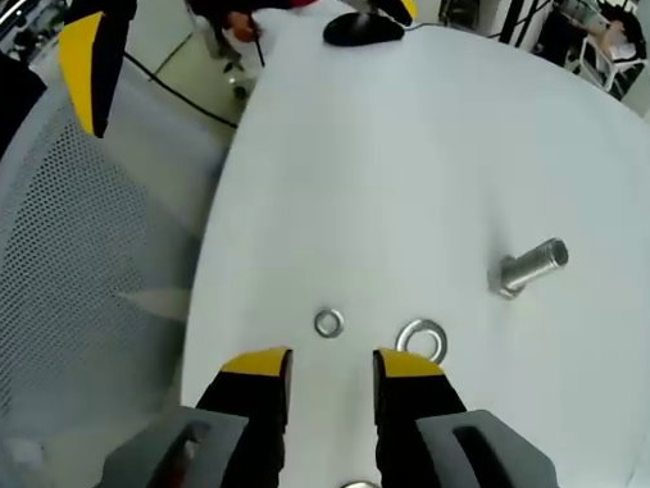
Estimate depth: the bolt at <528, 268>.
[1] 0.22 m
[2] 0.07 m
[3] 0.13 m
[3]

Report the depth value at the small washer at <328, 324>.
[1] 0.17 m
[2] 0.06 m
[3] 0.10 m
[1]

Of pixel <217, 165> and pixel <101, 336>, which is a longer way from the camera?
[1] pixel <217, 165>
[2] pixel <101, 336>
[1]

So is pixel <442, 273> further from the camera than 0.081 m, would you say?
[1] Yes
[2] No
[1]

Give me the direct distance from the bolt at <528, 268> to the small washer at <328, 324>.
[1] 0.13 m
[2] 0.21 m
[1]

Which sits further from the lens, pixel <435, 256> or pixel <210, 448>?
[1] pixel <435, 256>
[2] pixel <210, 448>
[1]

